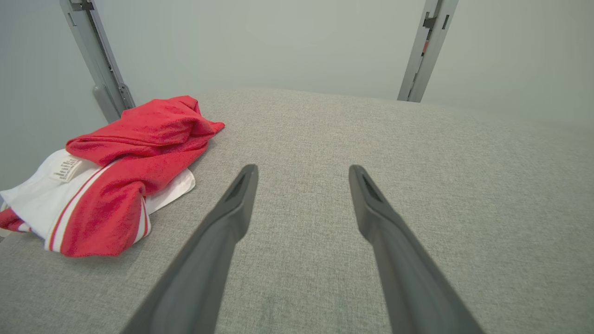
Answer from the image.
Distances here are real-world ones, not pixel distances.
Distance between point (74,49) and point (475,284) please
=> about 1.046 metres
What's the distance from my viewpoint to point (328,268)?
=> about 0.173 metres
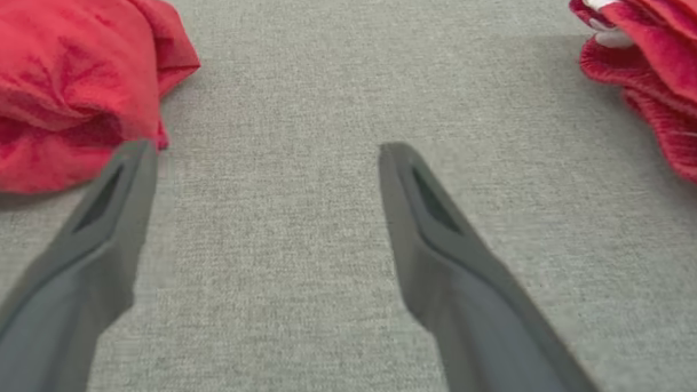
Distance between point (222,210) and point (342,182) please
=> about 0.048 metres
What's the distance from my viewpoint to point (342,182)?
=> about 0.225 metres
